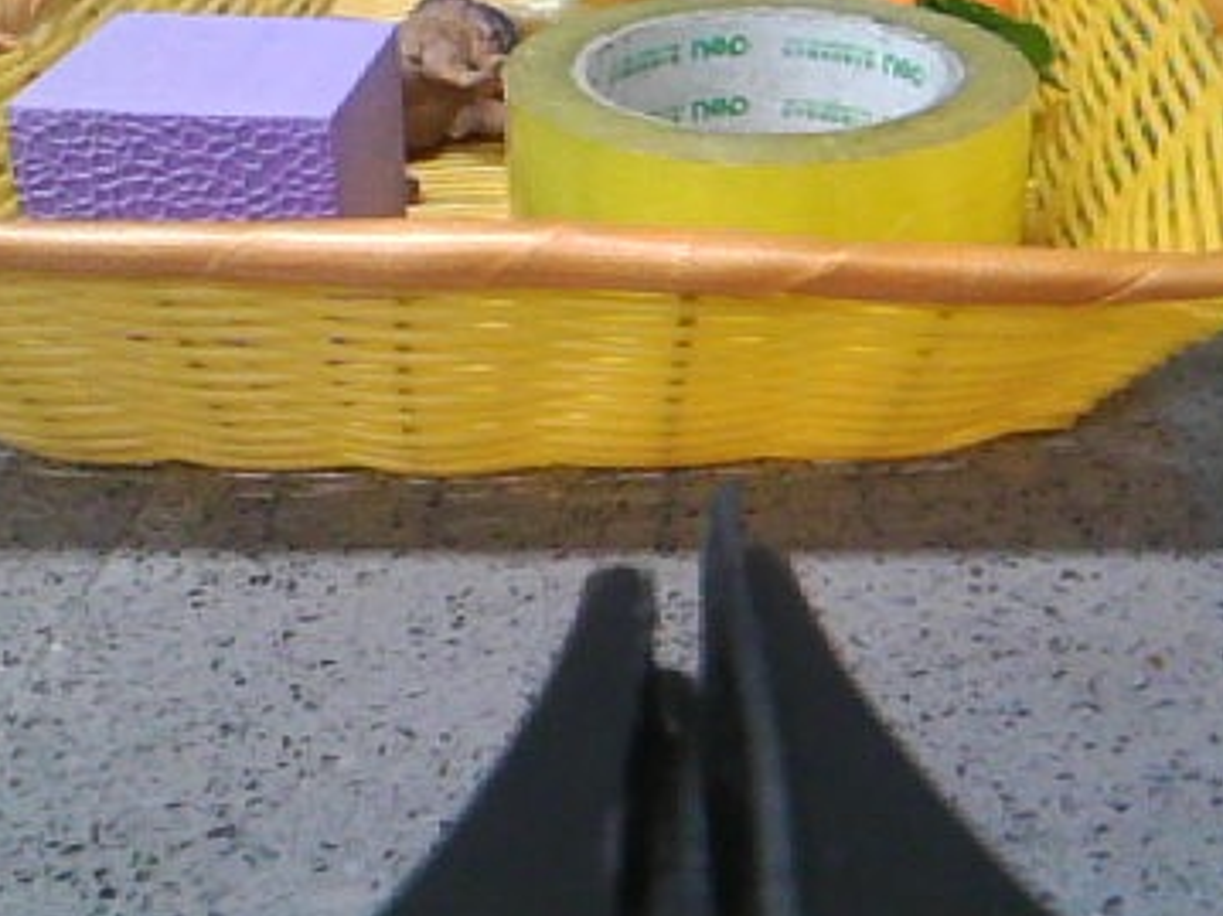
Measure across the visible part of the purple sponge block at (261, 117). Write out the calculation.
Real size ≈ 7.6 cm
Edge pixels: (11, 117), (400, 117)
Size in the image = 400 − 11 = 389 px
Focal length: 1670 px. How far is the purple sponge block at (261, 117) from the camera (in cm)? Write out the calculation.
Distance from the camera = focal length × real size ÷ size in the image = 1670 × 7.6 ÷ 389 = 32.6 cm
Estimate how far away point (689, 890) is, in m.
0.093
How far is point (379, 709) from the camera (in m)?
0.255
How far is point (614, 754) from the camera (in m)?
0.086
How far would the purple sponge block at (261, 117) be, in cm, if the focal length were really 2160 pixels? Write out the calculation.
Distance from the camera = focal length × real size ÷ size in the image = 2160 × 7.6 ÷ 389 = 42.2 cm
